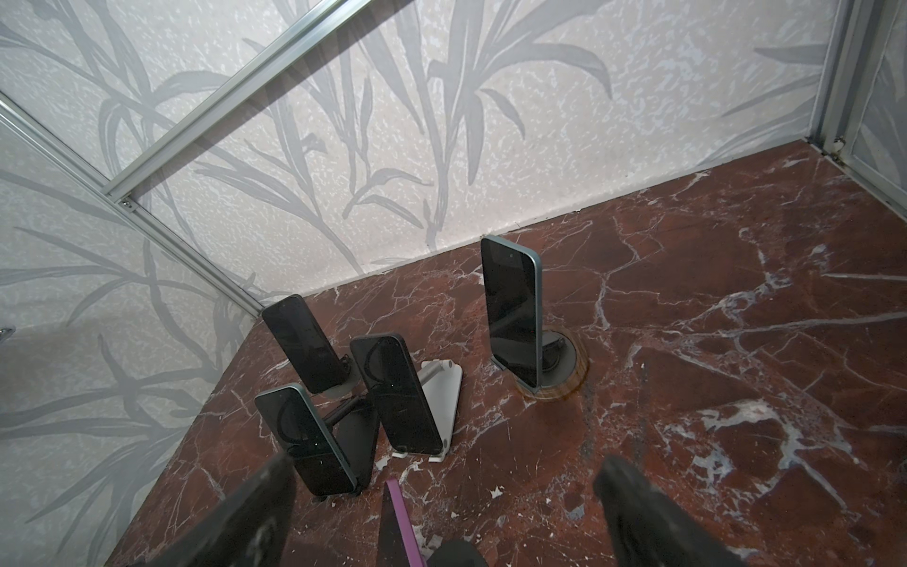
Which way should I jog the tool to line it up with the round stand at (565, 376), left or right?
right
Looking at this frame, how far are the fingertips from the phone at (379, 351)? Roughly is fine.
25 centimetres
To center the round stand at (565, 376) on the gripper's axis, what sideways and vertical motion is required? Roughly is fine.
right by 14 centimetres; down by 16 centimetres
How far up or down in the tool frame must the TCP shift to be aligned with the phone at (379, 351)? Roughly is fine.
down by 12 centimetres
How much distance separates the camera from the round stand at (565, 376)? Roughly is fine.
36 centimetres
